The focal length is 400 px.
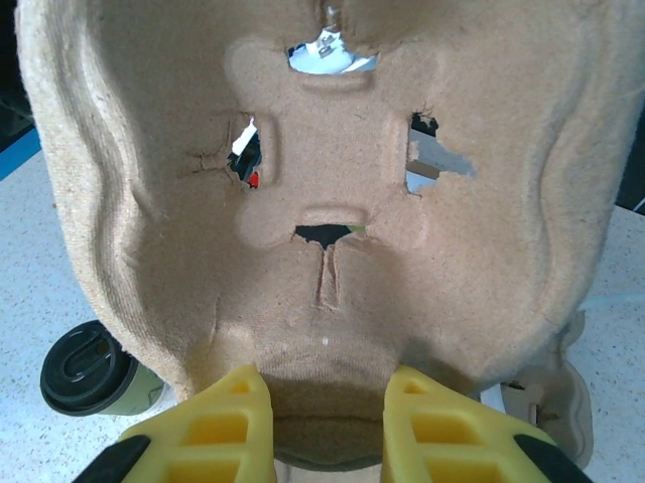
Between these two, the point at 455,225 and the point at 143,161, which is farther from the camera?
the point at 455,225

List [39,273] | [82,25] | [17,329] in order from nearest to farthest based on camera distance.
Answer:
1. [82,25]
2. [17,329]
3. [39,273]

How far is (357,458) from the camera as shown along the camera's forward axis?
87mm

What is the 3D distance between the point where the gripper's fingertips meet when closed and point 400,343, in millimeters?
20

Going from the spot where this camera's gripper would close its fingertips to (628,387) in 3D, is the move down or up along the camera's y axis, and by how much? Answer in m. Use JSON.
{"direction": "down", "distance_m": 0.119}

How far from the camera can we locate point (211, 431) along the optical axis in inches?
2.80

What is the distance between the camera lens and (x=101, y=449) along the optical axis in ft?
0.194

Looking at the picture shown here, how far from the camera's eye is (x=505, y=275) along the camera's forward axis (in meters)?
0.085

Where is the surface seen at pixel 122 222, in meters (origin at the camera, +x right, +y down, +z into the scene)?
(-0.040, -0.004, 0.077)

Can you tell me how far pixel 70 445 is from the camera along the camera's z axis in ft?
1.430

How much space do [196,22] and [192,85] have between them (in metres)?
0.012

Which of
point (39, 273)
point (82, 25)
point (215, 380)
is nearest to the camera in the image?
point (82, 25)

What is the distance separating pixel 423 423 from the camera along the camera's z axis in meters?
0.068

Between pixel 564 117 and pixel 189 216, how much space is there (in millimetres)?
79

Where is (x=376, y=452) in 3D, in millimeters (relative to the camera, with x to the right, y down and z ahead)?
(12, 46, 86)

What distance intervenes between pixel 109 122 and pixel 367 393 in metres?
0.075

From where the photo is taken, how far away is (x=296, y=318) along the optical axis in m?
0.090

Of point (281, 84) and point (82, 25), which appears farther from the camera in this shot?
point (281, 84)

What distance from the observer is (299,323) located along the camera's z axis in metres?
0.089

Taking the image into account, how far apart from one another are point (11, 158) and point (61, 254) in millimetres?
272

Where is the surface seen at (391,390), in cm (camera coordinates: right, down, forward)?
(1.4, 2.9, 7.9)

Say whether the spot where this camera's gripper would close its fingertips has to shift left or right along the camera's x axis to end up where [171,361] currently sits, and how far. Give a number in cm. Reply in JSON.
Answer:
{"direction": "left", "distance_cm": 3.5}

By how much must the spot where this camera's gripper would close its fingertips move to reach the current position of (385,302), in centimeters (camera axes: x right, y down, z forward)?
(1.3, -2.1, 0.3)

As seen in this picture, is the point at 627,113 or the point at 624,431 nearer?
the point at 627,113

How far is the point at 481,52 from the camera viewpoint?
0.085m

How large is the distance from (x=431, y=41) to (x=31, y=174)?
0.773m

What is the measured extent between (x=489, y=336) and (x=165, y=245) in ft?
0.242
